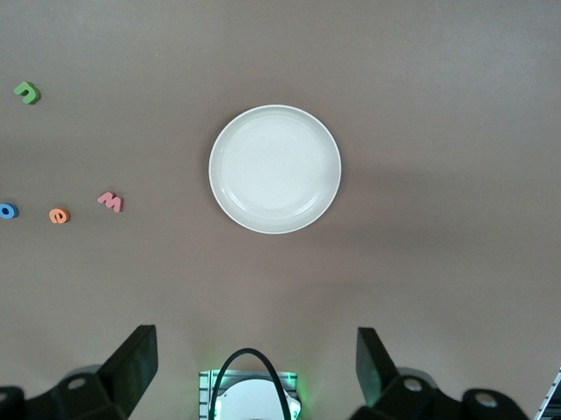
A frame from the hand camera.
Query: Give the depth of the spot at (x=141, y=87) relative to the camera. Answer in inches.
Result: Looks like 18.9 in.
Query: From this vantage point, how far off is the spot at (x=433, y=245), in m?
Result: Roughly 0.596 m from the viewpoint.
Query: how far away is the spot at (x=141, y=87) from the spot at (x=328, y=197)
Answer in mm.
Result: 318 mm
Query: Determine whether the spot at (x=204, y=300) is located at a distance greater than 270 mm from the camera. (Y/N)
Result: Y.
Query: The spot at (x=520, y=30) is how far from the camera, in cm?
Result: Estimated at 47.9 cm.
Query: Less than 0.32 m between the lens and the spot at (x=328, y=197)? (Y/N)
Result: N.
